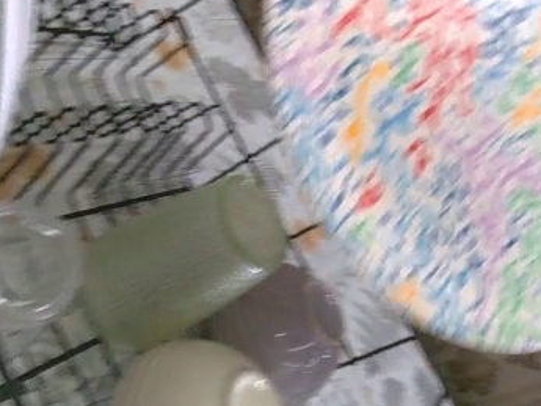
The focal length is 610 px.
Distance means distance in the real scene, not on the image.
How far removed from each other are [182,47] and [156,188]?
0.629 ft

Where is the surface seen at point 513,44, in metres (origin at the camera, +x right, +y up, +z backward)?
(0.110, 0.072, -0.276)

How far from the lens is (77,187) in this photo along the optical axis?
17.35 inches

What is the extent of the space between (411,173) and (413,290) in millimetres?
47

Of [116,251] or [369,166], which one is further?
[116,251]

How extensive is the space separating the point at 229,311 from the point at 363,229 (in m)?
0.192

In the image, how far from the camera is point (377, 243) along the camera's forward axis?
239mm

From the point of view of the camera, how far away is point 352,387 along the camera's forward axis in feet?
1.998

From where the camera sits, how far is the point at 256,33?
87.6 centimetres

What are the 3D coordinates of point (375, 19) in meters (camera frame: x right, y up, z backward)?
(0.042, 0.074, -0.246)

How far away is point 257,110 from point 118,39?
0.206 m

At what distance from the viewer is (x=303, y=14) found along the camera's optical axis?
0.226m

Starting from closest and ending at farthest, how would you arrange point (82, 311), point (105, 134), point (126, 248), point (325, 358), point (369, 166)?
point (369, 166), point (126, 248), point (82, 311), point (325, 358), point (105, 134)

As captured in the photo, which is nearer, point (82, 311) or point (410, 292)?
point (410, 292)

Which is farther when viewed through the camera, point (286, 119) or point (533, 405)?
point (533, 405)

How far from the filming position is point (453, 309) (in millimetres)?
250

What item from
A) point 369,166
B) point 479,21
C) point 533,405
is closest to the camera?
point 369,166

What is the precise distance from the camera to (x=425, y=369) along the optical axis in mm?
757

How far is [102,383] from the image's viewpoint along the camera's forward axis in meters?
0.385

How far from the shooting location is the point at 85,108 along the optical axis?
0.484 meters

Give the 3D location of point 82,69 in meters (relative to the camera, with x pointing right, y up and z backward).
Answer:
(-0.158, 0.112, -0.502)

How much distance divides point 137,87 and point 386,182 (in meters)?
0.362

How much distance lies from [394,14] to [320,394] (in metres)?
0.401
